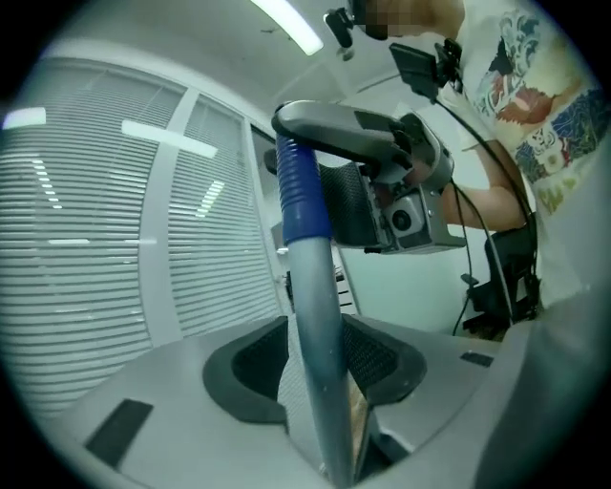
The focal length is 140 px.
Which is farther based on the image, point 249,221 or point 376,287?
point 376,287

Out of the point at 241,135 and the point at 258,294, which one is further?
the point at 241,135

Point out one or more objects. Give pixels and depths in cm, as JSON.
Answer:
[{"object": "grey pole", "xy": [310, 286], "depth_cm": 6.6}]

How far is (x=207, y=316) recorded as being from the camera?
375 mm

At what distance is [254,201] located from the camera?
0.727 m

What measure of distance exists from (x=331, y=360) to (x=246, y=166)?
95.9 cm

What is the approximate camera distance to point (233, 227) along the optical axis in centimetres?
57.5

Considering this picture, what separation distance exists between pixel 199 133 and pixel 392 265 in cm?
176.1

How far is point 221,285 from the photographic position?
0.452 metres

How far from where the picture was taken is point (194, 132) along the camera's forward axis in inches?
20.13

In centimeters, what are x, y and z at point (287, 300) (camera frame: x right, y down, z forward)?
(-10.5, 27.5, 66.9)

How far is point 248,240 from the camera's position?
62.0 cm

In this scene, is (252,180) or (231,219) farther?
(252,180)

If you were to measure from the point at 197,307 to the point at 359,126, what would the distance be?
554 mm

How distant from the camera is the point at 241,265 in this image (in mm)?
546

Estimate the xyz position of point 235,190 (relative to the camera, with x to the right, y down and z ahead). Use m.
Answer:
(-0.369, -0.268, 0.647)

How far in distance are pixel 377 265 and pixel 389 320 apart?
593 mm

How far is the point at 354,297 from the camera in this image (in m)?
1.446
